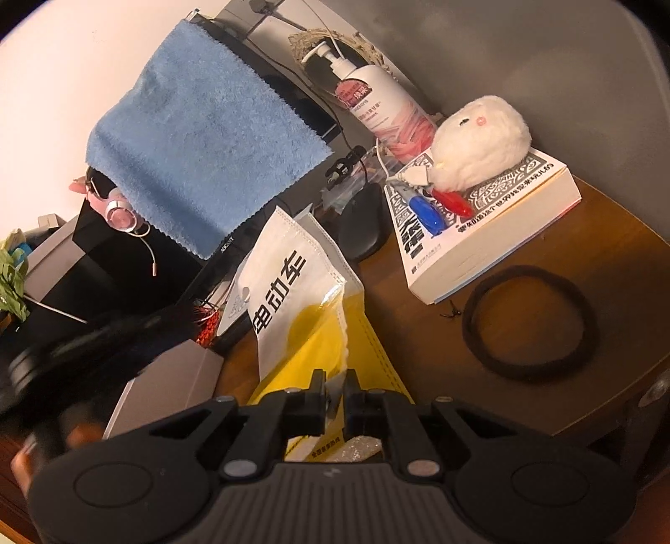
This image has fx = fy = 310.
Figure out the depth difference between the grey box @ (x=168, y=385) and the closer pump bottle @ (x=377, y=105)
7.1 cm
What distance separates the white plush toy @ (x=478, y=138) from the camera?
14.7 cm
Relative to the camera, is the blue towel @ (x=201, y=138) farther off than the wooden desk @ (x=595, y=268)? (Y/N)
Y
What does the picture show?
A black gripper reaches toward a cluttered wooden desk holding a yellow and white packet, a thick book with a fluffy white plush on it, a pump bottle, a black mouse and a black ring-shaped band, with a blue cloth nearby.
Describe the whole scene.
The view is tilted over a brown wooden desk against a grey wall, with the gripper's black jaws at the bottom. On the desk are a yellow and white packet with Chinese characters, a black mouse, a black ring-shaped band, a white and pink pump bottle, and a thick book with a fluffy white plush on top. To the left, a blue cloth hangs over a dark screen-like object, with a pink item, cables, green leaves and greyish boxes around it.
Is the camera more than 20 cm away from pixel (x=303, y=409)? (Y/N)
N
